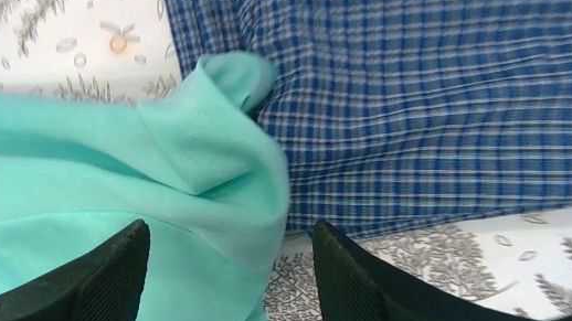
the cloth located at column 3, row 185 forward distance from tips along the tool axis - 49 mm
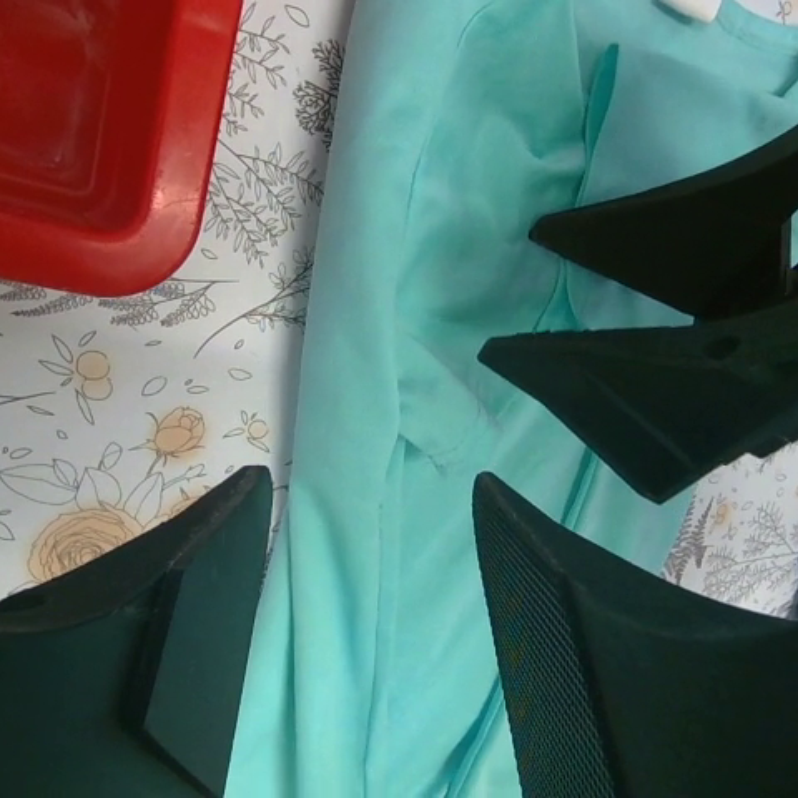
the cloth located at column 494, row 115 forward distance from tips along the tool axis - 160 mm
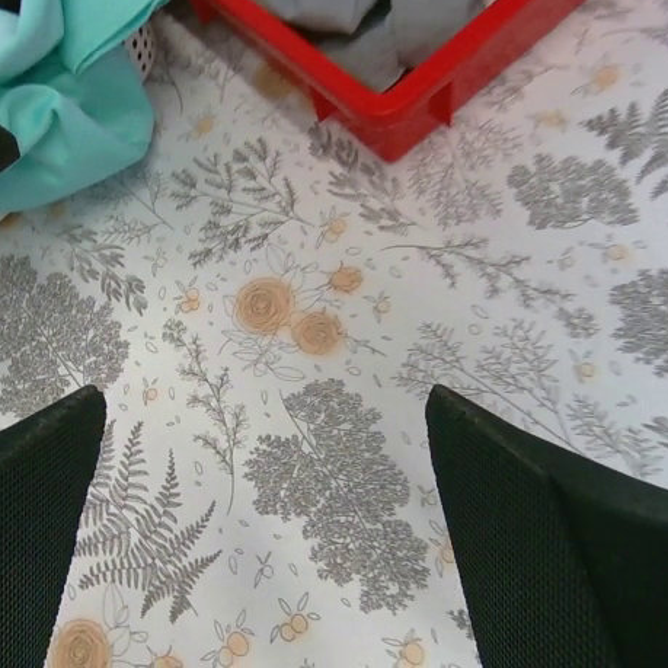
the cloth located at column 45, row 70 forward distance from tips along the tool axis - 263 mm
